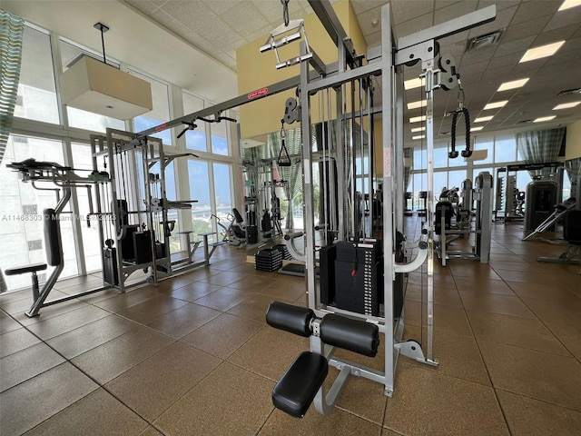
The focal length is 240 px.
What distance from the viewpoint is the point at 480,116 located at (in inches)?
327

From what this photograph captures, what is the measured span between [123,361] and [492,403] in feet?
8.76

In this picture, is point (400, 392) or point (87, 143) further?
point (87, 143)

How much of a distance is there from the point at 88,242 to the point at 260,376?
475 cm

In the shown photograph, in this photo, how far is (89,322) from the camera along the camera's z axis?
106 inches

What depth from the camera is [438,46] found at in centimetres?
141

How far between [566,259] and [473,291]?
2.45m

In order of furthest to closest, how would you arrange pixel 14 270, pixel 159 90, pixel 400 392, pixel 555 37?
1. pixel 159 90
2. pixel 555 37
3. pixel 14 270
4. pixel 400 392

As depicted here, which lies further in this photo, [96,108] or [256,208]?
[256,208]

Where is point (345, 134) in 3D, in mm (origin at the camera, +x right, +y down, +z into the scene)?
(461, -698, 2035)

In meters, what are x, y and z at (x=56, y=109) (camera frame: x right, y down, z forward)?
(-4.03, -1.87, 4.18)

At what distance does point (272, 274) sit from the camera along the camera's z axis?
4168 mm

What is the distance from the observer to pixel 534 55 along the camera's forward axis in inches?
184

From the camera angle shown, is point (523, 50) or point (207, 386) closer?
point (207, 386)

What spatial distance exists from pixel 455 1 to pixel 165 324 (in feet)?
18.1

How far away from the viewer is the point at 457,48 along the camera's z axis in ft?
14.2

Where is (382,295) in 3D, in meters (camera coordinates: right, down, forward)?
(0.66, 0.55, 1.73)

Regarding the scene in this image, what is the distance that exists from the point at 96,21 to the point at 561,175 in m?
11.6

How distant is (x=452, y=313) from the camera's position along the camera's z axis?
2537 mm

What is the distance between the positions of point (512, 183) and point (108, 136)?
12500mm

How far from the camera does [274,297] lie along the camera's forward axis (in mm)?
3174

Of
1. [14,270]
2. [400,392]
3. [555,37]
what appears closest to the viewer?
[400,392]

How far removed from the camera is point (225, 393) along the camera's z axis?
1.63 m
